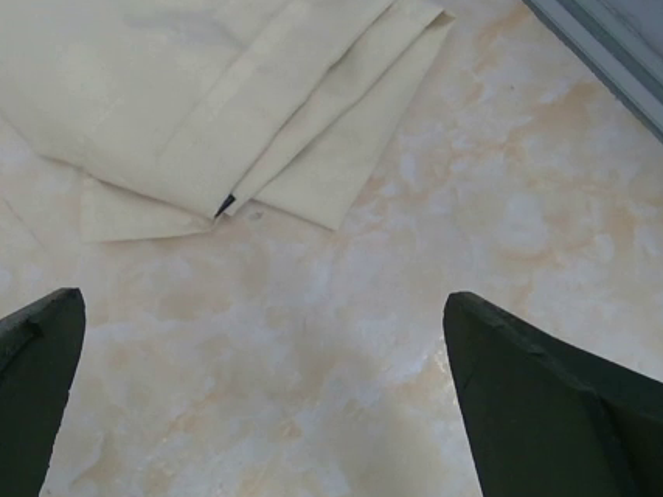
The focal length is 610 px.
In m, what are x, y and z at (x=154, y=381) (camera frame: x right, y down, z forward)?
(-0.079, 0.059, 0.268)

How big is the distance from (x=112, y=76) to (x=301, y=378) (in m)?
0.16

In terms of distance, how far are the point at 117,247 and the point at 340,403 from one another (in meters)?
0.13

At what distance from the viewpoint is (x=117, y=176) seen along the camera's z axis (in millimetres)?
269

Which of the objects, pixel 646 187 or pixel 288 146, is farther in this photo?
pixel 646 187

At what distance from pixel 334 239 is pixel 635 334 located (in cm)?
13.2

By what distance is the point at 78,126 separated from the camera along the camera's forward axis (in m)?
0.26

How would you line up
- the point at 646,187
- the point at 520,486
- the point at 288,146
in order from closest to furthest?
the point at 520,486
the point at 288,146
the point at 646,187

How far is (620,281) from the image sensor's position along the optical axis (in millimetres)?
271

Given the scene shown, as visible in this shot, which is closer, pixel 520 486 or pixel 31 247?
pixel 520 486

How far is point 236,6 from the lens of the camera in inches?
10.87

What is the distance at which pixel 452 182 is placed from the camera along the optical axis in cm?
28.4

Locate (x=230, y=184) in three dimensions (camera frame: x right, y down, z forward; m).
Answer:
(-0.043, -0.028, 0.257)

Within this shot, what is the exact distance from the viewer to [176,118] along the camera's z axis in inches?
10.17

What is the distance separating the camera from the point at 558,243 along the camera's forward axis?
276mm

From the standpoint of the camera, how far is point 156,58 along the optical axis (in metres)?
0.26

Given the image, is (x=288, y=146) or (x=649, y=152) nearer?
(x=288, y=146)

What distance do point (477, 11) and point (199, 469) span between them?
25.3 centimetres

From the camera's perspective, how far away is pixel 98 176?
278 millimetres

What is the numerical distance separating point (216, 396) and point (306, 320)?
51 millimetres

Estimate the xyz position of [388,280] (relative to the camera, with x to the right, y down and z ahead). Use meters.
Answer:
(0.025, 0.014, 0.274)

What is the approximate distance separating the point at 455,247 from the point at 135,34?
0.17 meters

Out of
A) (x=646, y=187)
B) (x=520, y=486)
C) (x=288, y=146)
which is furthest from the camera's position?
(x=646, y=187)
